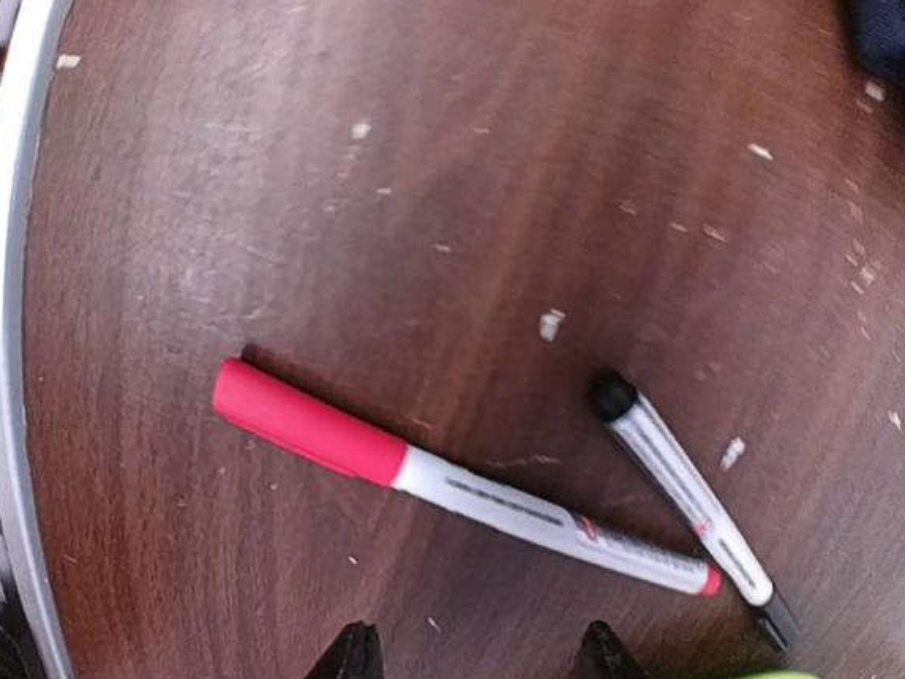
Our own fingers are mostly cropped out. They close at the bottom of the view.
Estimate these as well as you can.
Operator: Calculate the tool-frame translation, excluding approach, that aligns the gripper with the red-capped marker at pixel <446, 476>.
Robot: left by 0.7 centimetres, up by 2.0 centimetres
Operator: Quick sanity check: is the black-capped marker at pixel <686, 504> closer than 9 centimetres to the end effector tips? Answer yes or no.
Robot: yes
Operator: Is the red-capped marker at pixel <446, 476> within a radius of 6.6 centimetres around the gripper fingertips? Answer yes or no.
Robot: yes
